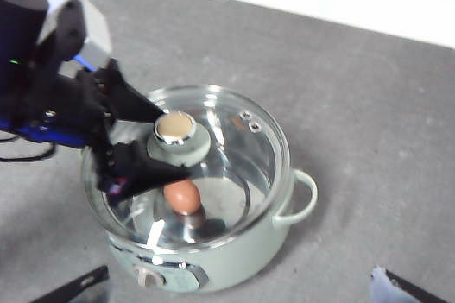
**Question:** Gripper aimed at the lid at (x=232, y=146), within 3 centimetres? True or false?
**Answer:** False

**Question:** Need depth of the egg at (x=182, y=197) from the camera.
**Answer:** 45.8 centimetres

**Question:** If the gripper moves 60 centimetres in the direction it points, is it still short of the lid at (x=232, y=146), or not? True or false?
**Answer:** False

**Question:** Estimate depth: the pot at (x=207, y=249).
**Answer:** 39.5 centimetres

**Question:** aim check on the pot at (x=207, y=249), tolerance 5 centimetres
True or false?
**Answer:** False

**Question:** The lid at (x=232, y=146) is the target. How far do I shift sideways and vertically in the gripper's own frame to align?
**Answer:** 1.2 centimetres left / 4.7 centimetres down

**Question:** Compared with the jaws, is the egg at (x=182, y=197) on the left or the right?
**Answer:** Left

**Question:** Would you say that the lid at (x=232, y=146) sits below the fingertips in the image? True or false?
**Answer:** False

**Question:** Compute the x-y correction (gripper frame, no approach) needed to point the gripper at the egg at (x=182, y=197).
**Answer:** 7.0 centimetres left / 8.9 centimetres down

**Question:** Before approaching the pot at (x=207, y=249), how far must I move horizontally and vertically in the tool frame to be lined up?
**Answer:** 3.5 centimetres left / 11.7 centimetres down

